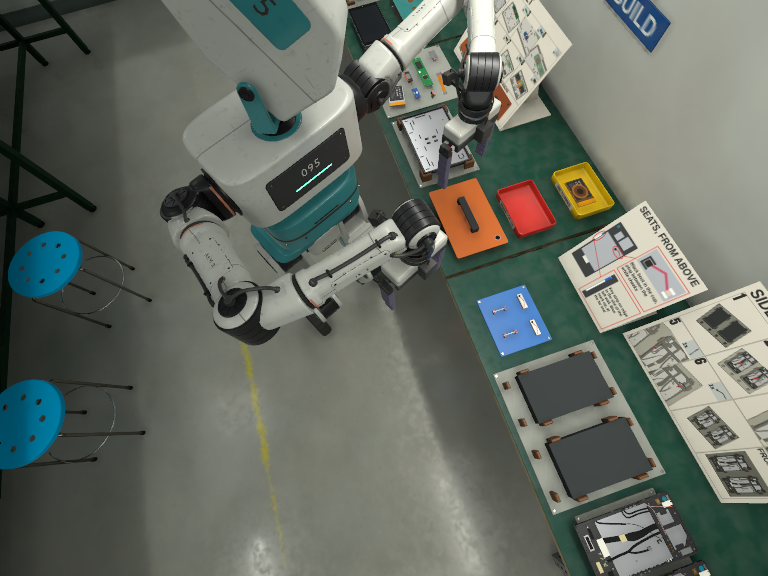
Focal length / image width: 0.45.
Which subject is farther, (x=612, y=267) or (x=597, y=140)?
(x=597, y=140)

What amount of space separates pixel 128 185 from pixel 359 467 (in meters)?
2.212

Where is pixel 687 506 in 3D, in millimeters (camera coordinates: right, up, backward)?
(704, -507, -837)

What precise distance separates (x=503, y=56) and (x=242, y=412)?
1.848 m

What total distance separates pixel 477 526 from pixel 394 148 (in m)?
1.574

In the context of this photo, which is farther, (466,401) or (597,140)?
(466,401)

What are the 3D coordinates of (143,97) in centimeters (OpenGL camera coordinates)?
(-171.0, 135.4, -256.6)

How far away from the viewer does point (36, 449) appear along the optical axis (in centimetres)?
131.1

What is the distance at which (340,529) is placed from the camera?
1570 mm

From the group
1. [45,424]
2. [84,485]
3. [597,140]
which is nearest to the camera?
[597,140]

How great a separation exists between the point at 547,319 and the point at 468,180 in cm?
49.3

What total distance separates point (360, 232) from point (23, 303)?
211.4 cm

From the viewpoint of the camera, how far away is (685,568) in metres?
0.768

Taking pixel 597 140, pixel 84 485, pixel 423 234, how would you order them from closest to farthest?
1. pixel 423 234
2. pixel 597 140
3. pixel 84 485

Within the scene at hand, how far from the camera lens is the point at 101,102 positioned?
2.574 m

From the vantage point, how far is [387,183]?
2.182 metres

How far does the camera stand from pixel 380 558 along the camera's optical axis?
1.525 meters

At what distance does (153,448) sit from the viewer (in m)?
1.735

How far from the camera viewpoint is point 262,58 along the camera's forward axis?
540 millimetres

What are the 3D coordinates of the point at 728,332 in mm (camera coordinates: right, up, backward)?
(756, -98, -792)

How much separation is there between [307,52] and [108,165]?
8.364ft

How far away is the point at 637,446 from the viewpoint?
0.854 meters

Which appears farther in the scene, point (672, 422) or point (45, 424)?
point (45, 424)
